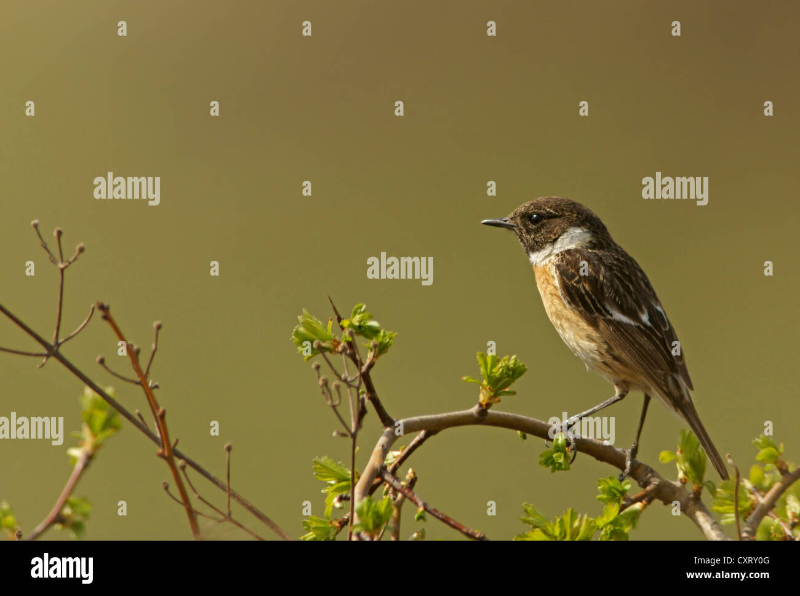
[request] Hey, how wide's the bird at [605, 310]?
a) 8 millimeters
b) 37 millimeters
c) 17 millimeters
[reply] b)
[request] What's the span of the bird at [605, 310] along its longest direction?
a) 192 millimeters
b) 119 millimeters
c) 74 millimeters
d) 46 millimeters
[reply] b)
